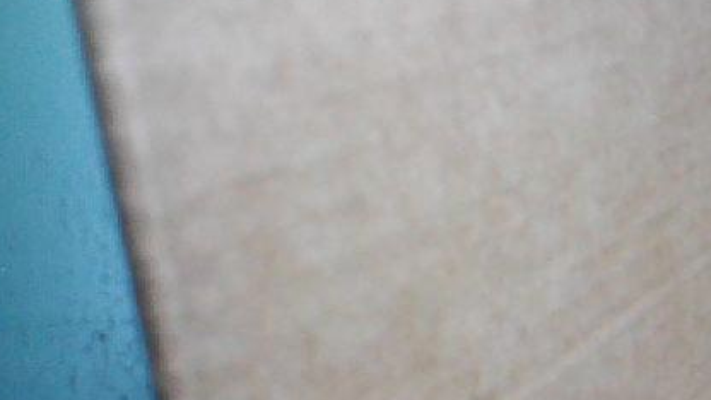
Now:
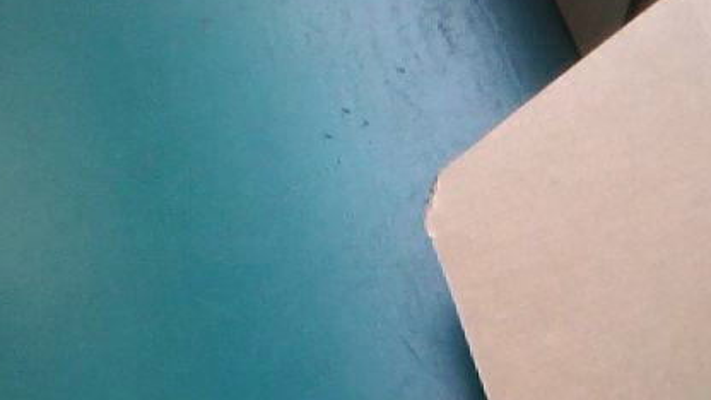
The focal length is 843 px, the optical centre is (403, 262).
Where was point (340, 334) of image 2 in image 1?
out of view
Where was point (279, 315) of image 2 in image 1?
out of view
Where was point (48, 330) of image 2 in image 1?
out of view
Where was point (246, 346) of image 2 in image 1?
out of view
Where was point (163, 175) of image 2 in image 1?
out of view
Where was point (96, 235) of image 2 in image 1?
out of view
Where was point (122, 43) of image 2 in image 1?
out of view
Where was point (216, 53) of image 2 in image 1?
out of view
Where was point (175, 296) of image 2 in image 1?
out of view
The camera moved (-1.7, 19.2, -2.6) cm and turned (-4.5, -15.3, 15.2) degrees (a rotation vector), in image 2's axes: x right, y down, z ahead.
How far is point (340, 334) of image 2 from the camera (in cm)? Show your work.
Match in image 1: out of view, so can't triangulate
Estimated depth ≈ 32.8 cm
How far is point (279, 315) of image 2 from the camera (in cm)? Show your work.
Match in image 1: out of view, so can't triangulate
Estimated depth ≈ 33.3 cm
